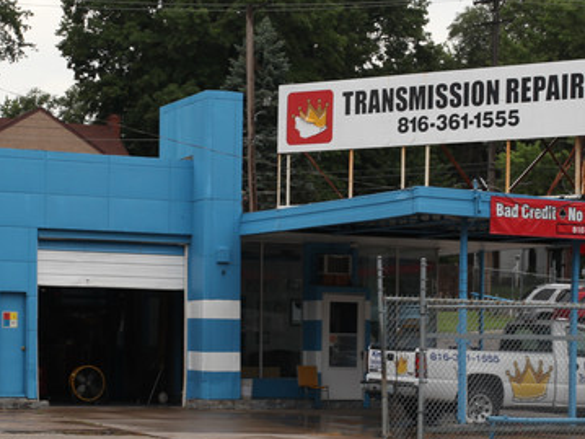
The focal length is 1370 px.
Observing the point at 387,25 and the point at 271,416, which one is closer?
the point at 271,416

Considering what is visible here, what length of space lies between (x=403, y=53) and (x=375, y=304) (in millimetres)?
42321

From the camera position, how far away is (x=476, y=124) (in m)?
28.4

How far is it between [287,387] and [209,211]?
4.36 meters

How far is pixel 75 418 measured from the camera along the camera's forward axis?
24.4 meters

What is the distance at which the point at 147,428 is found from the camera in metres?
22.6

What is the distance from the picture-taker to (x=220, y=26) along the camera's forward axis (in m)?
62.7

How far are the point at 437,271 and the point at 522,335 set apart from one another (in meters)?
12.9

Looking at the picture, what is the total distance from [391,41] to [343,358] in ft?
142

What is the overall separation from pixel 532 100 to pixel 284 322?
7224 millimetres

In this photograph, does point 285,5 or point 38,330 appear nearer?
point 38,330

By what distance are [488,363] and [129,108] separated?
4850cm

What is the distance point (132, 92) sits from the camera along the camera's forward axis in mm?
66667

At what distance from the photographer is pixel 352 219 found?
2603 centimetres

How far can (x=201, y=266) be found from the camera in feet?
94.2

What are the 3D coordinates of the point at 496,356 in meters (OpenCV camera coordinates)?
(3.05, 2.05, 20.63)

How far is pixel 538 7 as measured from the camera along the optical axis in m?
63.1

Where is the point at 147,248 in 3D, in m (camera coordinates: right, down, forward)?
(-3.07, 0.62, 28.90)

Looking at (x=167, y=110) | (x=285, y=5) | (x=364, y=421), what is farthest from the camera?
(x=285, y=5)

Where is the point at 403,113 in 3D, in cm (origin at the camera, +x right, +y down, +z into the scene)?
(231, -221, 2880)

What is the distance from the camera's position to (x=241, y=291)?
97.1 feet

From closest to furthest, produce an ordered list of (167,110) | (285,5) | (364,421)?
(364,421)
(167,110)
(285,5)
